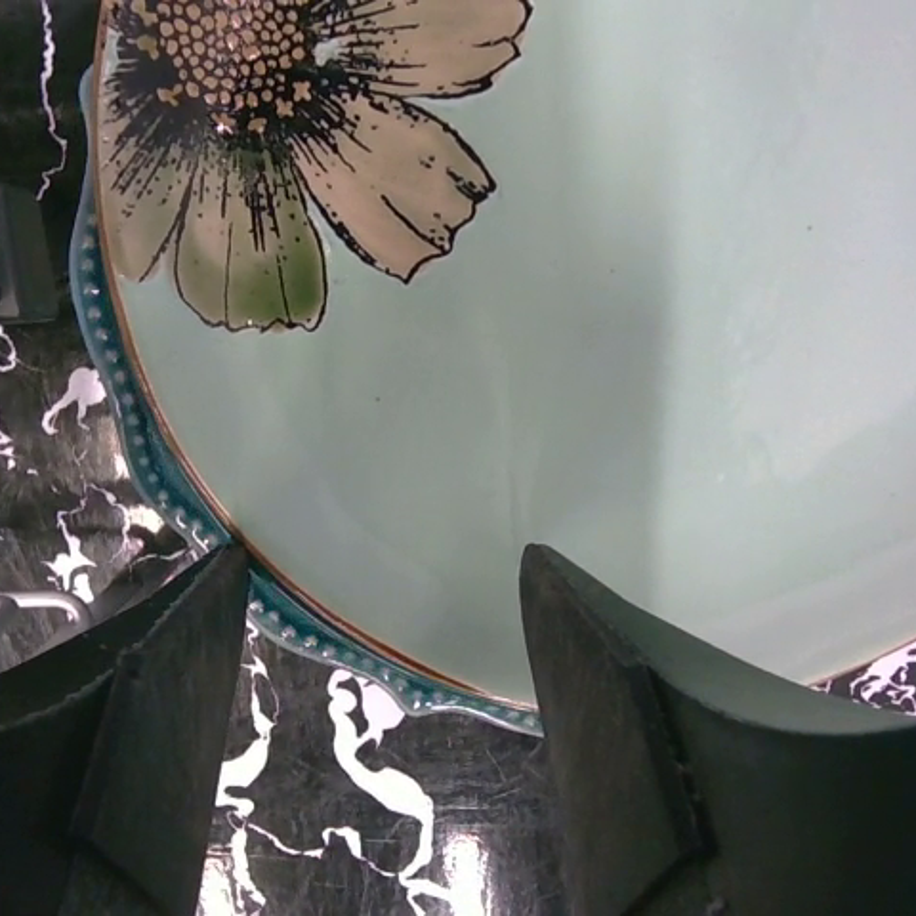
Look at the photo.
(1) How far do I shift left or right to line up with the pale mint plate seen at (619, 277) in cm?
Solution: 5.0 to the right
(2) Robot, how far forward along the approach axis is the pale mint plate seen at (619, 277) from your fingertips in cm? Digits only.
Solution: 5.0
